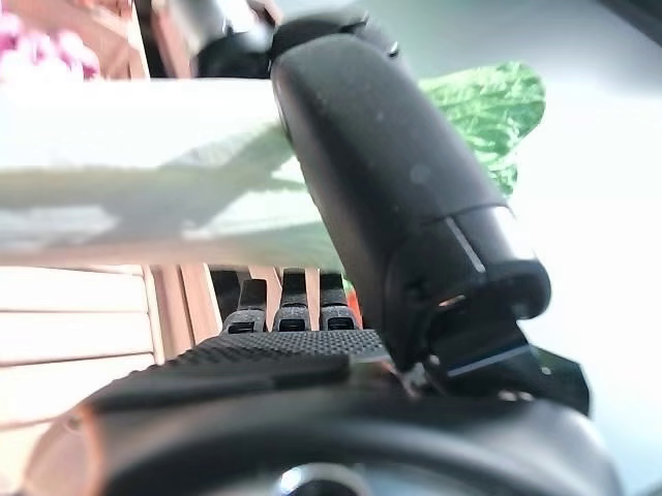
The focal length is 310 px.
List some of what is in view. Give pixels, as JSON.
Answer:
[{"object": "cabbage", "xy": [134, 177]}]

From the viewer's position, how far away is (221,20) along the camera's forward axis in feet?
0.693
